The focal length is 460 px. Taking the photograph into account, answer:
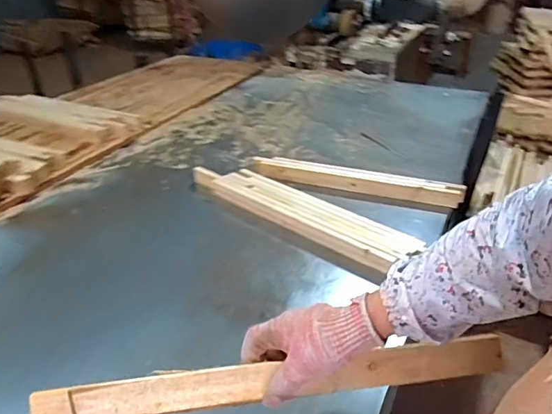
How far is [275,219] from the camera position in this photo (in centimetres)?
100.4

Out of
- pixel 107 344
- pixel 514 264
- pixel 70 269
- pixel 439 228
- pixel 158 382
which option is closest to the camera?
pixel 514 264

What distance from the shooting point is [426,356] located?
49.5cm

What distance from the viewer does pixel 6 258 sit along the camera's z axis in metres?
0.929

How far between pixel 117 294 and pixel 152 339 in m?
0.144

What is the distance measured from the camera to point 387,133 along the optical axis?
1.405m

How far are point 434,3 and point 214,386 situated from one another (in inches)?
89.26

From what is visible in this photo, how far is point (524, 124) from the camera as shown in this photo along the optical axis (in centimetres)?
229.3

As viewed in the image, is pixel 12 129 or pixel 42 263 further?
pixel 12 129

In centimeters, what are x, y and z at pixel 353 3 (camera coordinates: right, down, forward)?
(38.6, -100.4, 229.3)

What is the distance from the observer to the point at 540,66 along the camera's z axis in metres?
2.494

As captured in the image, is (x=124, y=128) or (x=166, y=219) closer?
(x=166, y=219)

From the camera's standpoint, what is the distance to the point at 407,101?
5.309ft

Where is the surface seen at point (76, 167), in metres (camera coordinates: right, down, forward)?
(-0.521, -0.102, 1.232)

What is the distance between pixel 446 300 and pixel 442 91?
1.428 metres

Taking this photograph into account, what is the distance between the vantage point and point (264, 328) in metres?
0.488

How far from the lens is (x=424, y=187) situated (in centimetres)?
105.4

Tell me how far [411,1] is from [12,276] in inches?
83.15

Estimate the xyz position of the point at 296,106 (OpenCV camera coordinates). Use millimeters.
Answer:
(71, -349, 1616)

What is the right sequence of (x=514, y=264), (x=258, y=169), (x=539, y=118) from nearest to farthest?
(x=514, y=264)
(x=258, y=169)
(x=539, y=118)

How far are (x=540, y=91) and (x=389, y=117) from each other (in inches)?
56.22

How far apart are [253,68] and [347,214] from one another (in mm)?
1227
